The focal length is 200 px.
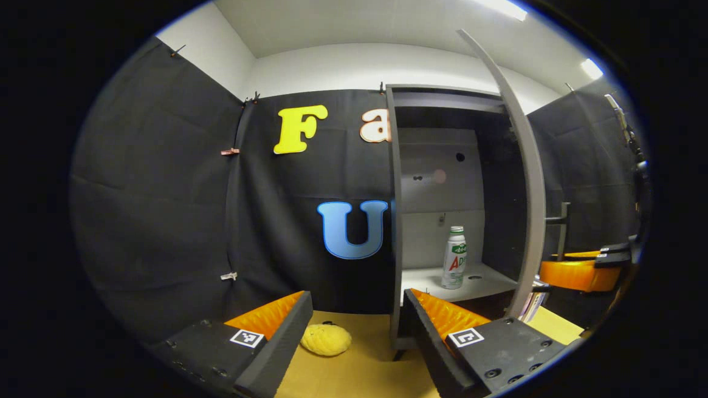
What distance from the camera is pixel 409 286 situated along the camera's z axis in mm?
498

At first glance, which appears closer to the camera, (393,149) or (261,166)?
(393,149)

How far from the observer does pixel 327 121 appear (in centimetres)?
88.8

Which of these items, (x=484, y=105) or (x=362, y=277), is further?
(x=362, y=277)

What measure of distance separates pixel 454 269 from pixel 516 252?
199 millimetres

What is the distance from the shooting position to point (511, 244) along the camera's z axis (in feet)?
1.374

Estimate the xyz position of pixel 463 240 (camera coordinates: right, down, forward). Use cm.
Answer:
(28.7, 12.4, 44.3)

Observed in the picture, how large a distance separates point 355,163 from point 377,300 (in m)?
0.735

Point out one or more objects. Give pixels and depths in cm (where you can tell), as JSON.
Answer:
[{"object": "wooden table", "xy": [358, 375]}, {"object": "yellow lemon-shaped toy", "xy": [326, 338], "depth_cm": 48.0}]

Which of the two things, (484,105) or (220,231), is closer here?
(484,105)

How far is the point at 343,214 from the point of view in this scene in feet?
2.760

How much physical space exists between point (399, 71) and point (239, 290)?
163.5cm

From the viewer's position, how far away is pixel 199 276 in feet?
1.802

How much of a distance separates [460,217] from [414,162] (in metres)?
0.290

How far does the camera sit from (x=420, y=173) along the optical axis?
67.2cm

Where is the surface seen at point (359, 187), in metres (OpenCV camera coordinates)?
(0.024, -0.059, 0.849)

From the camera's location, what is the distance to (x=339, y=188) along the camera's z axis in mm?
853

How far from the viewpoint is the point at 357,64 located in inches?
36.43
